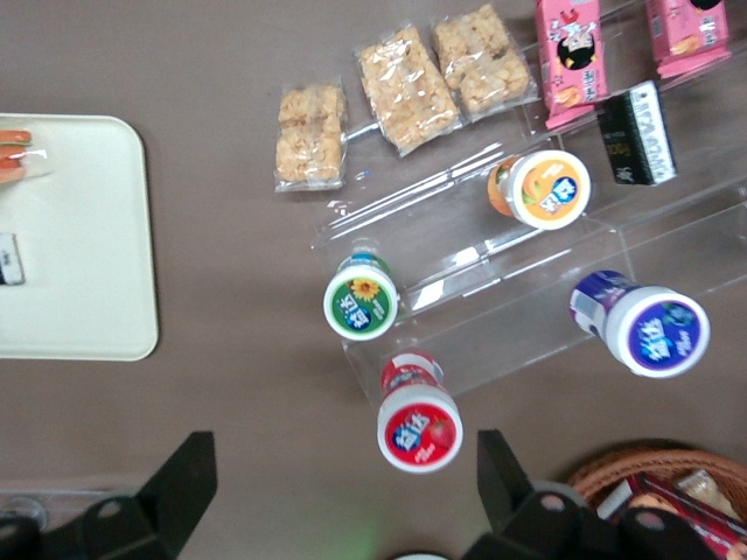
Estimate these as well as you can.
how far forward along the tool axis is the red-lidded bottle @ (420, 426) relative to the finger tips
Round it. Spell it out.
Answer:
twelve centimetres
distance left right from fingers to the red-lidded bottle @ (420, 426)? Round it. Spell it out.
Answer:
right four centimetres
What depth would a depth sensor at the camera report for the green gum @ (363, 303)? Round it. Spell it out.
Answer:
thirty-three centimetres
